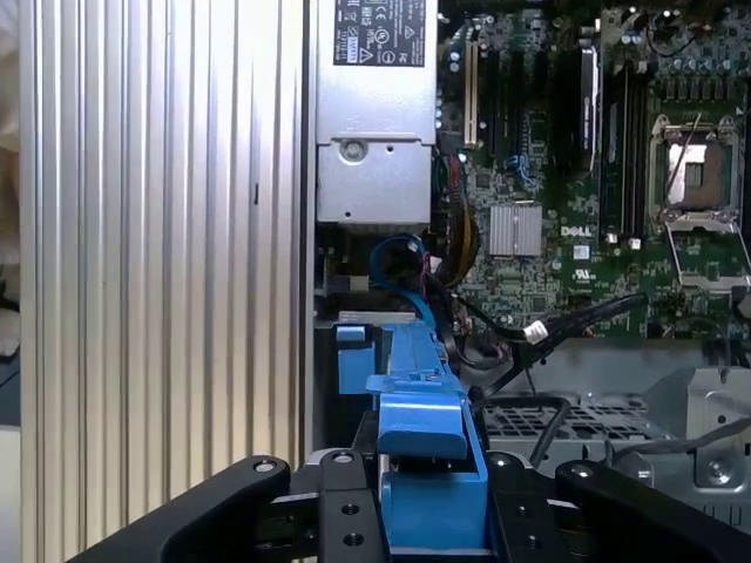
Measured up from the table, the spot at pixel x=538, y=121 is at 0.020 meters.
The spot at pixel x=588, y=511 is 0.316 meters above the table.
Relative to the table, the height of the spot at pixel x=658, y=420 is 0.065 meters.
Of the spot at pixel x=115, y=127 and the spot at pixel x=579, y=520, the spot at pixel x=115, y=127 is lower.
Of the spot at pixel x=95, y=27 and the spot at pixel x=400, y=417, the spot at pixel x=95, y=27 is lower.
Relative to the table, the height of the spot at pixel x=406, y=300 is 0.098 meters.
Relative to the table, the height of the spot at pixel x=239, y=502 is 0.325 meters.
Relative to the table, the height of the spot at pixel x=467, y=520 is 0.318 meters.
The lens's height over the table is 0.418 meters.
